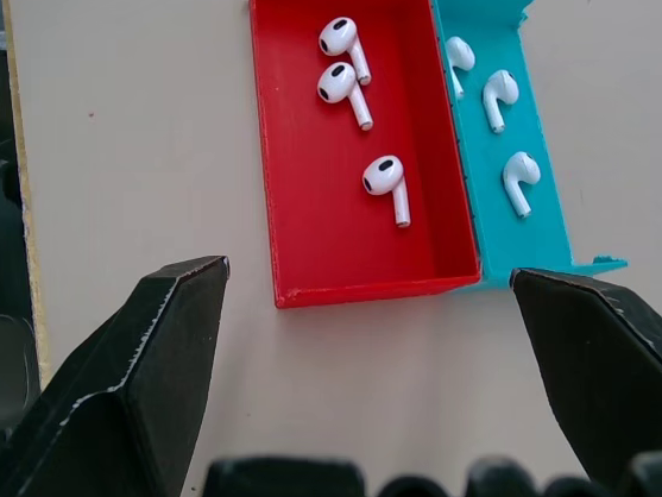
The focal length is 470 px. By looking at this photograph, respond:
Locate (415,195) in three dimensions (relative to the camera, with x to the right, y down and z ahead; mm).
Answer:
(38, -24, 212)

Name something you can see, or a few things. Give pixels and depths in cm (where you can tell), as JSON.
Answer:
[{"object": "tray", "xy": [322, 284]}, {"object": "earbuds", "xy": [348, 71], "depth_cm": 20.4}]

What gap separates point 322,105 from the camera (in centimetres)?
21.1

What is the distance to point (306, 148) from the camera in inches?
8.02

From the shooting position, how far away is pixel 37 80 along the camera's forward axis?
18.3 centimetres

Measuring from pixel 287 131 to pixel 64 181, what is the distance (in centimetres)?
8.9

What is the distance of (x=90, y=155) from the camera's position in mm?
181

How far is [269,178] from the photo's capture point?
0.636 ft

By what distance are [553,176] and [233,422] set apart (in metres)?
0.194

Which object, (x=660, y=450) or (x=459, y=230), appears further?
(x=459, y=230)

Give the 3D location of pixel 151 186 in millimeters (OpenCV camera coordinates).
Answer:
(-70, -25, 184)

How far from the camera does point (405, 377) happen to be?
0.624 feet

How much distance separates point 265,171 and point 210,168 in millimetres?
22

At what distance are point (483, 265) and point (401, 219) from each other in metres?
0.041

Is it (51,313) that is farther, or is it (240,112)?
(240,112)

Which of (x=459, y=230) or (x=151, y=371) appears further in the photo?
(x=459, y=230)

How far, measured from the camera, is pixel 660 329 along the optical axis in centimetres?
6.6

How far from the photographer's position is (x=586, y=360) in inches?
2.97
